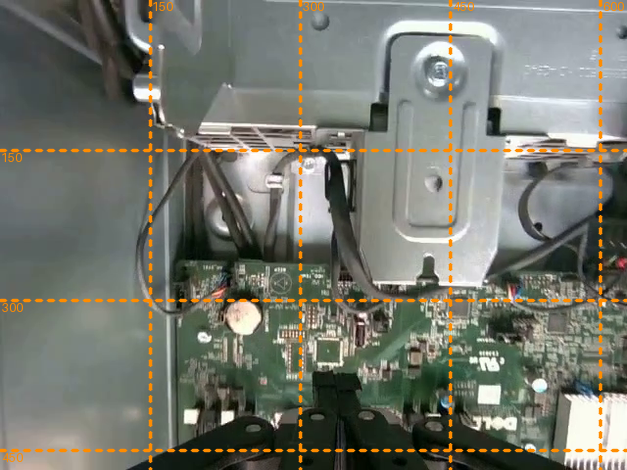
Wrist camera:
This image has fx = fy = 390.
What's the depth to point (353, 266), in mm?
147
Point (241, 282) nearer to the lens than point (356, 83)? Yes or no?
no
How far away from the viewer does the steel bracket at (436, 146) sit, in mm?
132
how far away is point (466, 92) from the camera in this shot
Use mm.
130
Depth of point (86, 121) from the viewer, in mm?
140
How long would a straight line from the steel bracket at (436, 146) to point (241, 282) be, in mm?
136
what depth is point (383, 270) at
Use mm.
138
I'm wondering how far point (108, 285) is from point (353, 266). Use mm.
99
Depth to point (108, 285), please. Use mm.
156
